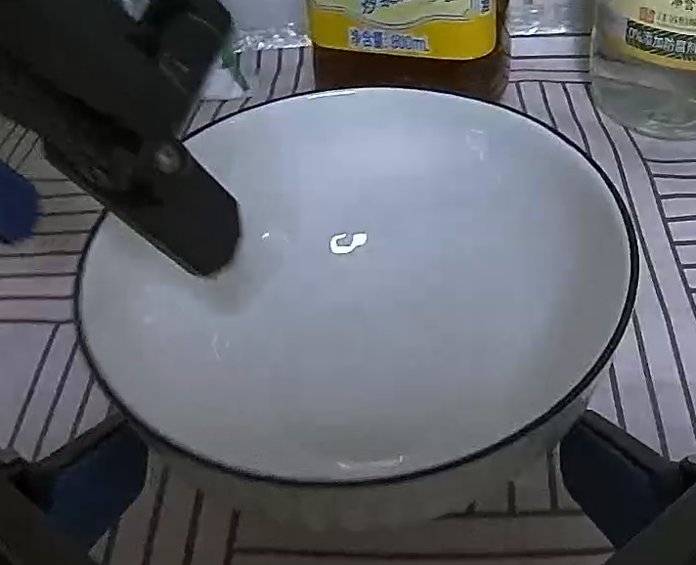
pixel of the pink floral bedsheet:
Can't see any pink floral bedsheet.
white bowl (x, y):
<364, 285>
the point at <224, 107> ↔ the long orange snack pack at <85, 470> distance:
Not found.
